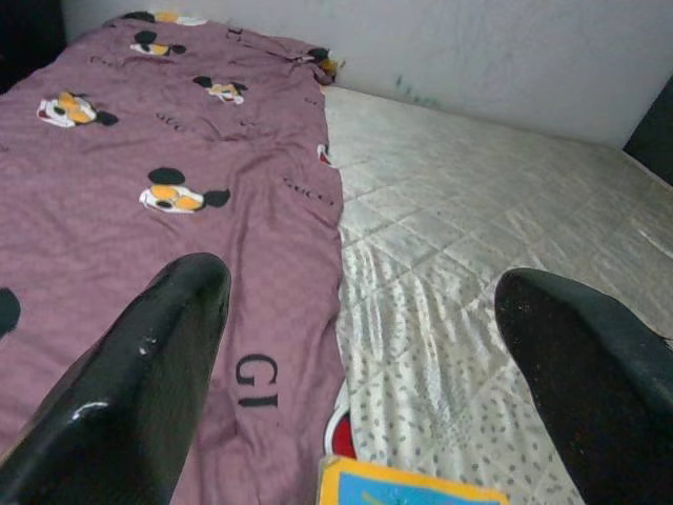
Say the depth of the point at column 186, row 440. 3.1 inches
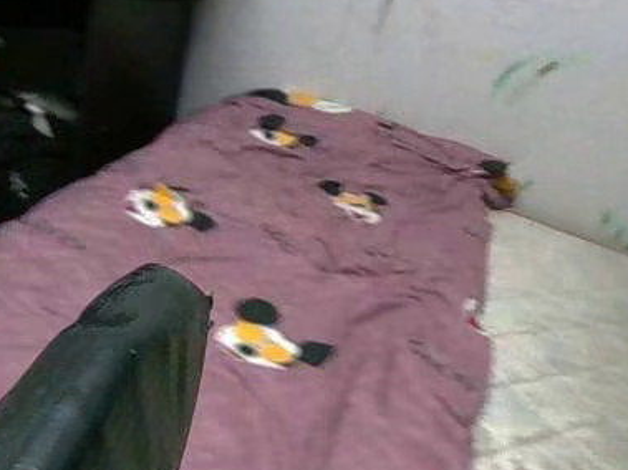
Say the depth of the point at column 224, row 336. 28.7 inches
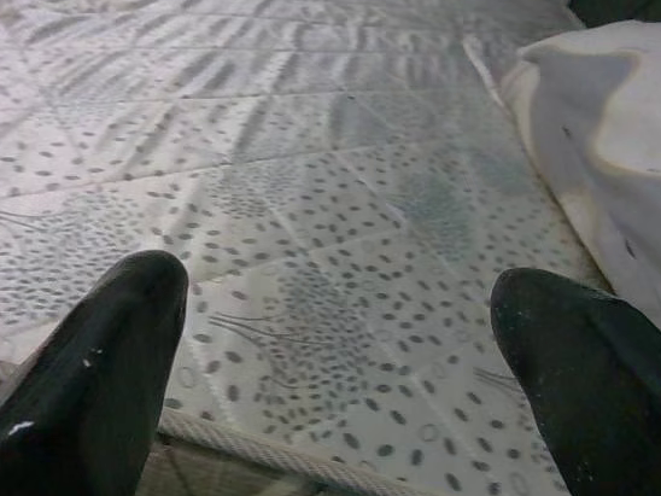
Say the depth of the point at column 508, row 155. 20.9 inches
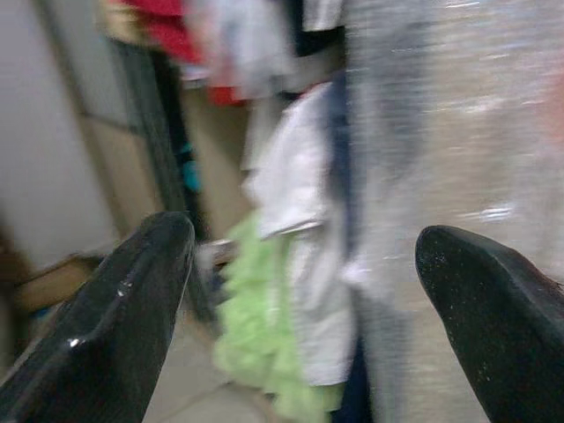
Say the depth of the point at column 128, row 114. 36.4 inches
